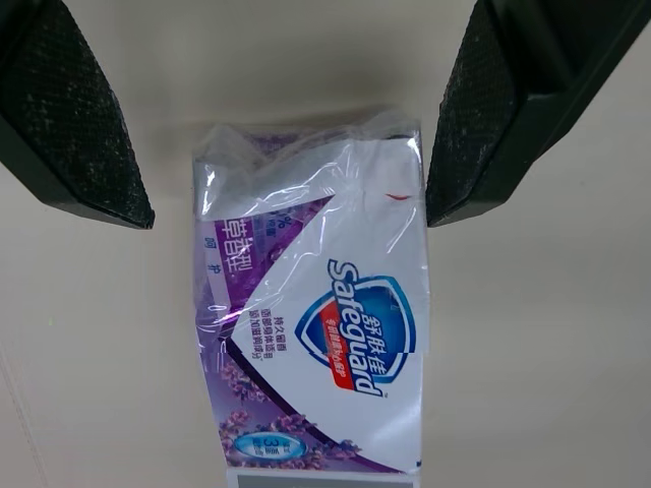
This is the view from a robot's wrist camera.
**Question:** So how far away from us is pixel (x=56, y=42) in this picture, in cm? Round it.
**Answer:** 7 centimetres

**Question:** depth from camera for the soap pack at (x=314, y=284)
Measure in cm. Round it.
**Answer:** 10 centimetres

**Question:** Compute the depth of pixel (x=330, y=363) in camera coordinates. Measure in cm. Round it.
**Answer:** 11 centimetres

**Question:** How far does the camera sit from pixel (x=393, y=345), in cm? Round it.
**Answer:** 10 centimetres

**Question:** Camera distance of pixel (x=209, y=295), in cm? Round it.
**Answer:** 10 centimetres

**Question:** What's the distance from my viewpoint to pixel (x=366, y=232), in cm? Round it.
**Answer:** 9 centimetres

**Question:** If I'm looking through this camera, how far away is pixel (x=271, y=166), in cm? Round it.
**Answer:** 9 centimetres

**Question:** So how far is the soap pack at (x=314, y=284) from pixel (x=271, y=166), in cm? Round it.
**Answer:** 3 centimetres

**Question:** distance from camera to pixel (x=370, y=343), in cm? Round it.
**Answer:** 10 centimetres

